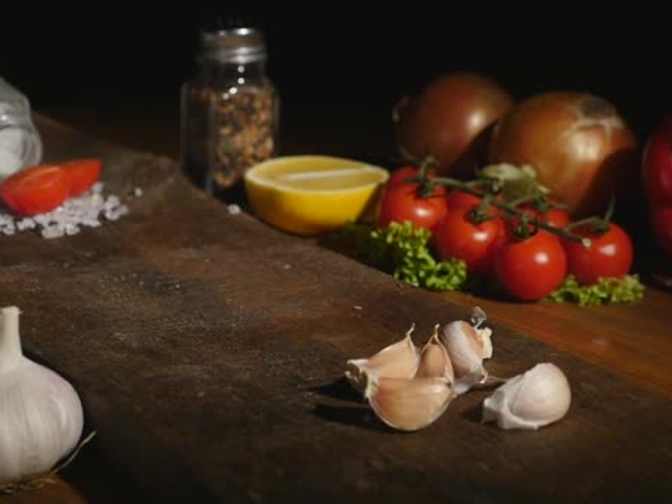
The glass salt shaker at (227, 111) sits 96.2 cm from the camera.
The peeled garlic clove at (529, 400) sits 67.3 cm from the camera.
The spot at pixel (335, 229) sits 92.7 cm from the camera.
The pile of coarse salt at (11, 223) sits 87.0 cm from the camera.
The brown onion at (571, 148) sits 93.2 cm from the camera.
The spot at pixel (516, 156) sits 94.0 cm from the camera.
